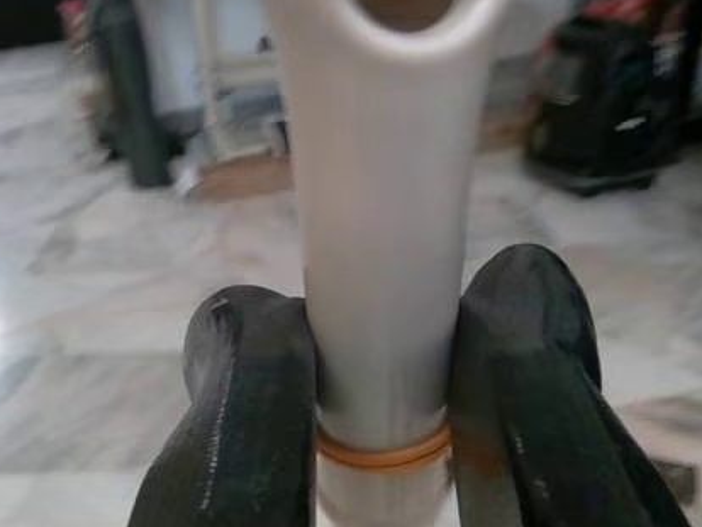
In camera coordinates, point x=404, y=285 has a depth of eight centimetres.
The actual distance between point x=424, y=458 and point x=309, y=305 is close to three centimetres.
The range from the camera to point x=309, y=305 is nine centimetres.
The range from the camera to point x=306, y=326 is nine centimetres.
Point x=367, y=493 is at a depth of ten centimetres.
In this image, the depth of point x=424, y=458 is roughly ten centimetres.
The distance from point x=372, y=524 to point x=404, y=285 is five centimetres.
